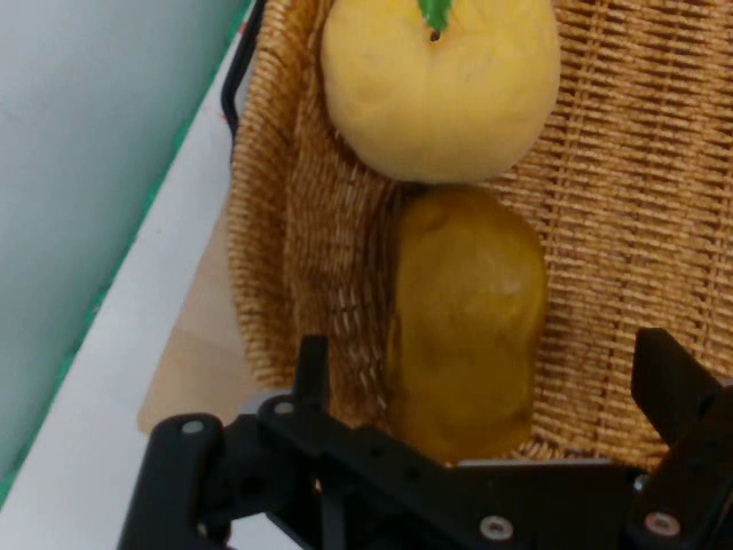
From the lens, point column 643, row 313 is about 25.2cm away.
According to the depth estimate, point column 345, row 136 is 23.2cm from the camera.
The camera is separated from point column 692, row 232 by 25.4cm.
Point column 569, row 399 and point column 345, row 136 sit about 12.4cm from each other.
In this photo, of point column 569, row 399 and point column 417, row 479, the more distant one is point column 569, row 399.
